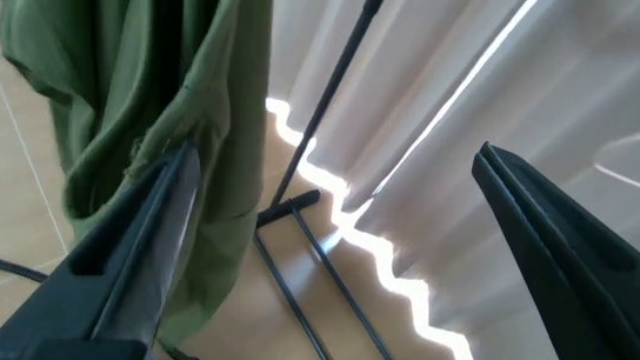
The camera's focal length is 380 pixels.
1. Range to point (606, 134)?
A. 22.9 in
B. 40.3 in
A
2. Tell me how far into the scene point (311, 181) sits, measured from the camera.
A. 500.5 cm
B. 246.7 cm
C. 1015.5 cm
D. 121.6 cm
D
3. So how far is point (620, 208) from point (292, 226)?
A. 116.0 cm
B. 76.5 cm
B
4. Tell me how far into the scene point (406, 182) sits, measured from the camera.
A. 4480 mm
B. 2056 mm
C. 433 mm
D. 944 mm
D
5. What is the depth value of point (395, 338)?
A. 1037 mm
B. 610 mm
A
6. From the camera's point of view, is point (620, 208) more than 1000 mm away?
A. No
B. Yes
A
